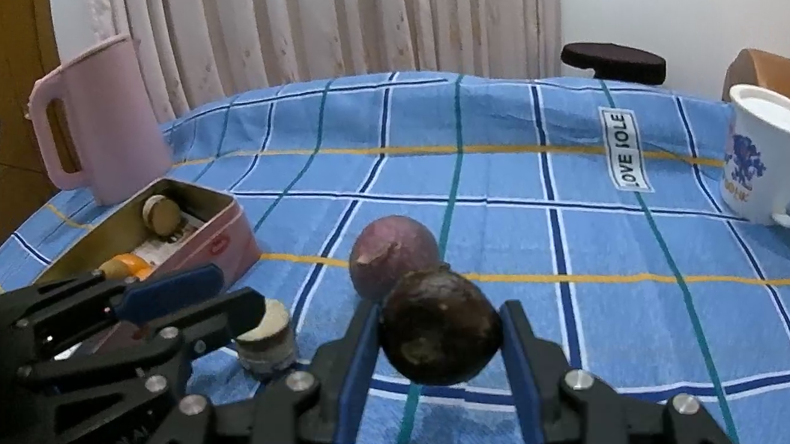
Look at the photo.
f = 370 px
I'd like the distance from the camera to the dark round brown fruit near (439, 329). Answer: 10.5 cm
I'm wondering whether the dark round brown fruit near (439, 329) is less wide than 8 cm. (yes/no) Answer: Yes
